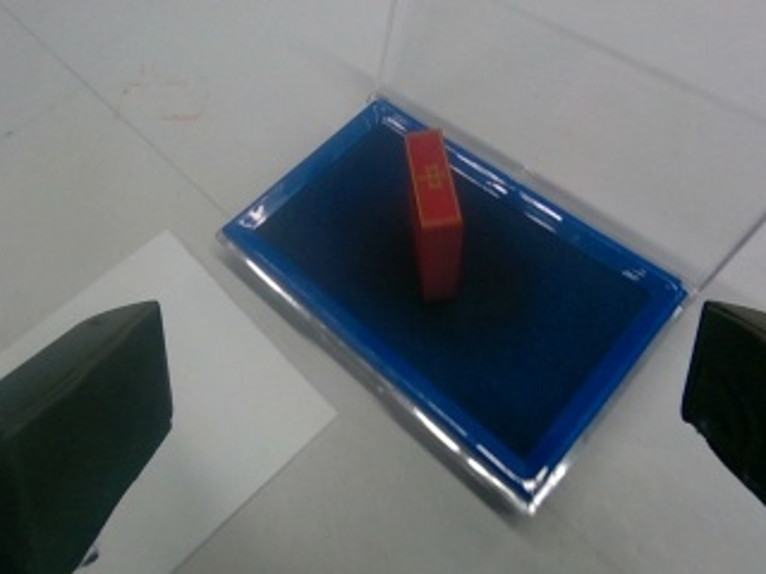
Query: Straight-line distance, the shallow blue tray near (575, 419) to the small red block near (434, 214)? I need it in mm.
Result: ~71mm
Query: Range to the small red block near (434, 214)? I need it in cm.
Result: ~12.8cm
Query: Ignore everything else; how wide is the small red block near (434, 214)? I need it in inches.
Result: ~0.5in
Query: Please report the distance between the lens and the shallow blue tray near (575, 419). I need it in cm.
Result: ~14.5cm
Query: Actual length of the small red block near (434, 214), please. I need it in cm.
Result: ~5.0cm
